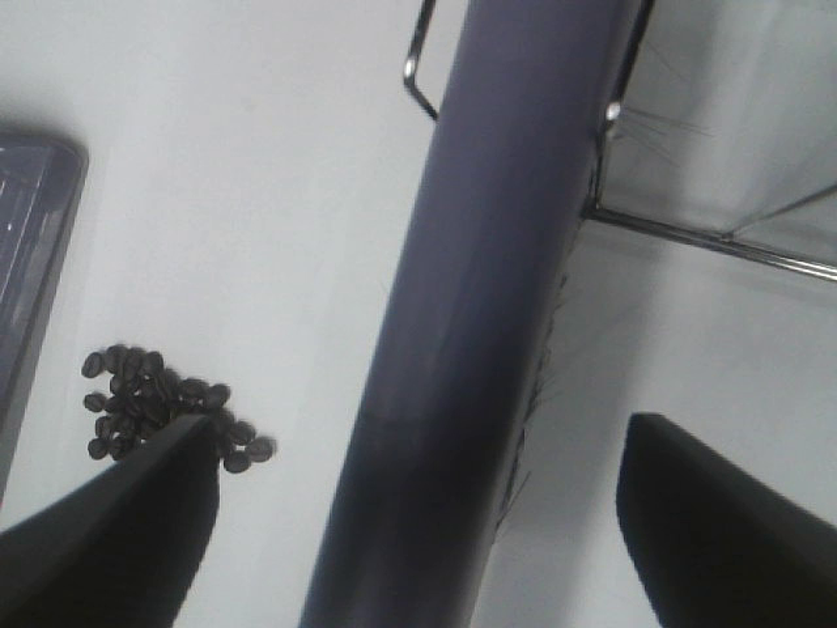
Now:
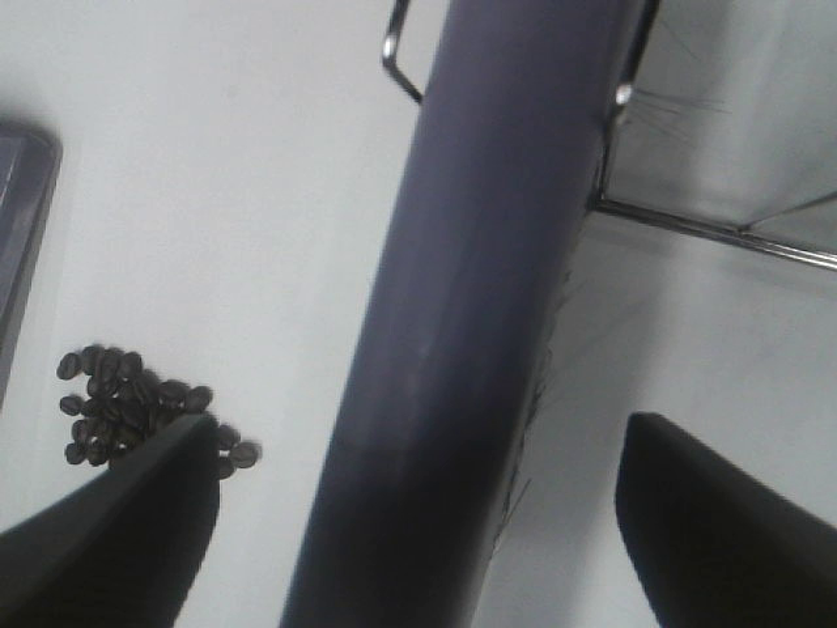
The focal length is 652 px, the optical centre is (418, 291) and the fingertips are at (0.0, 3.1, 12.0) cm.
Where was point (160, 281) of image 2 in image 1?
[181, 284]
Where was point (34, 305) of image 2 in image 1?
[60, 307]
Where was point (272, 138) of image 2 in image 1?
[290, 147]
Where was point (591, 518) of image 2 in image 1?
[589, 515]
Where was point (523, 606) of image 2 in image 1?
[524, 597]
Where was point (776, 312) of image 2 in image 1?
[759, 314]
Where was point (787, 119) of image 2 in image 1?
[767, 135]
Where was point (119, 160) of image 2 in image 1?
[143, 167]
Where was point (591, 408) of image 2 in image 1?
[588, 407]
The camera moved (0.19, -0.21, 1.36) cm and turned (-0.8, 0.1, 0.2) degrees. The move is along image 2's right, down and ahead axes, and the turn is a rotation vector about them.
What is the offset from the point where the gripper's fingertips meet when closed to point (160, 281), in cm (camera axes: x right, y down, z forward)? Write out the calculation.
Same point in image 1: (181, 284)
Lens distortion: small
With the camera's turn undone = (181, 284) rotated by (0.8, -0.1, -0.2) degrees = (180, 276)
Disparity in x = 180 − 160 = 20 px
Pixels from centre = 180 − 418 = -238 px
Depth = (focal length × move right − pixels from centre × move ahead) ÷ disparity = (652 × 0.19 − (-238) × 1.36) ÷ 20 = (123.88 − (-323.68)) ÷ 20 = 447.56 ÷ 20 = 22.4 cm
Right of the camera = (x − centre x) × depth ÷ focal length = (160 − 418) × 22.4 ÷ 652 = -8.9 cm
Down from the camera = (y − centre y) × depth ÷ focal length = (281 − 291) × 22.4 ÷ 652 = -0.3 cm
From the fingertips = (right, down, depth) − fingertips = (-8.9, -0.3, 22.4) − (0.0, 3.1, 12.0) = (-8.9, -3.4, 10.4) cm
Would closing now pinch that exact spot? no
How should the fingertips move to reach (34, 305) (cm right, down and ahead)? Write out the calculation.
Same point in image 1: (60, 307)
Lens distortion: small
With the camera's turn undone = (60, 307) rotated by (0.8, -0.1, -0.2) degrees = (59, 299)
Disparity in x = 59 − 34 = 25 px
Pixels from centre = 59 − 418 = -359 px
Depth = (focal length × move right − pixels from centre × move ahead) ÷ disparity = (652 × 0.19 − (-359) × 1.36) ÷ 25 = (123.88 − (-488.24)) ÷ 25 = 612.12 ÷ 25 = 24.5 cm
Right of the camera ≈ -14.2 cm
Down from the camera ≈ 0.5 cm
From the fingertips = (right, down, depth) − fingertips = (-14.2, 0.5, 24.5) − (0.0, 3.1, 12.0) = (-14.2, -2.6, 12.5) cm
Would closing now pinch that exact spot? no
